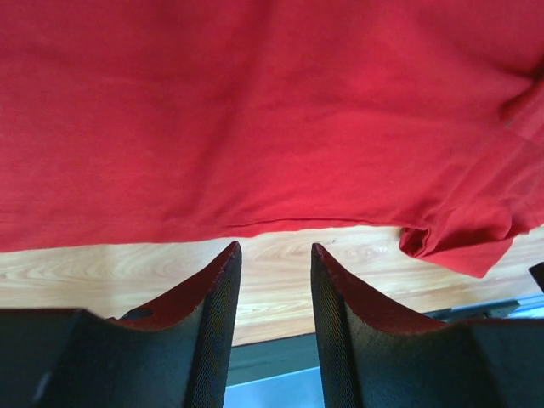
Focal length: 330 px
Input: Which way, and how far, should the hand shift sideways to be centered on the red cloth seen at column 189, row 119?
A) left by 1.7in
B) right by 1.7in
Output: A)
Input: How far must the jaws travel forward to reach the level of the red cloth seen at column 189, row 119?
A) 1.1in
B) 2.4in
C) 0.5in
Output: B)
